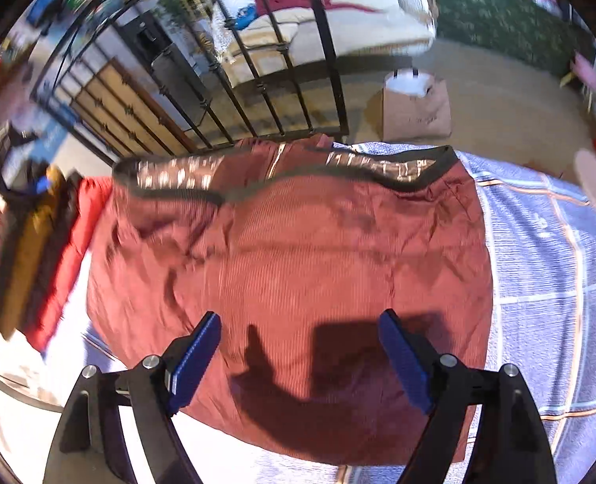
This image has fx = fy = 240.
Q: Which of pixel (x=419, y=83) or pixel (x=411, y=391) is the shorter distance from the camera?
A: Pixel (x=411, y=391), I think.
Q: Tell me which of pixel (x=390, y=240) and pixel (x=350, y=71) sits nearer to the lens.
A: Pixel (x=390, y=240) is in front.
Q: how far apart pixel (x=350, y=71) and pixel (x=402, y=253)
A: Approximately 52.5 inches.
